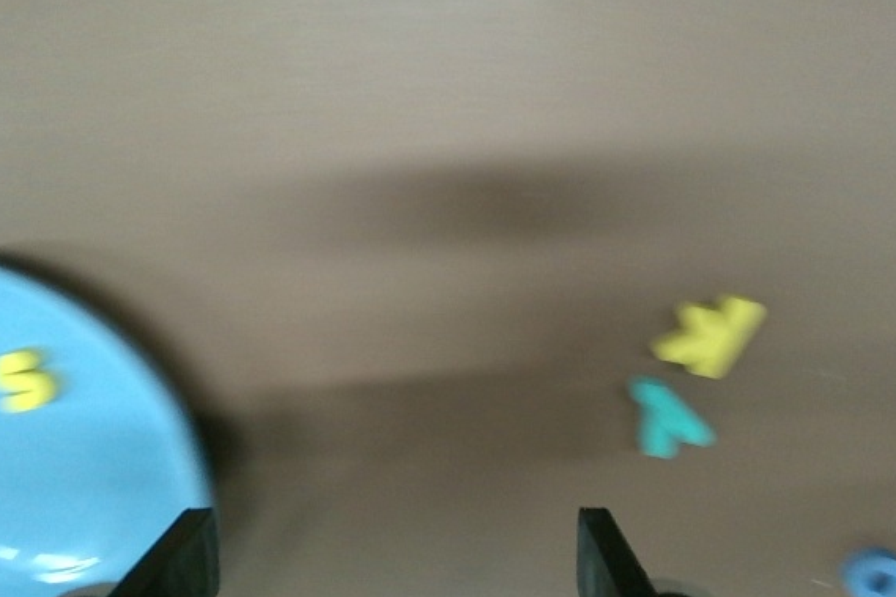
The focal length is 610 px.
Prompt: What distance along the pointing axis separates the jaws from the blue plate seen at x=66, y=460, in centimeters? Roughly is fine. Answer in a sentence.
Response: The fingertips would come level with the blue plate after a forward move of 8 cm.

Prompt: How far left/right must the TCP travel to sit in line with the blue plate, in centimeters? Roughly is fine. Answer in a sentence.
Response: To line the gripper up with the blue plate, it needs to move 14 cm to the left.

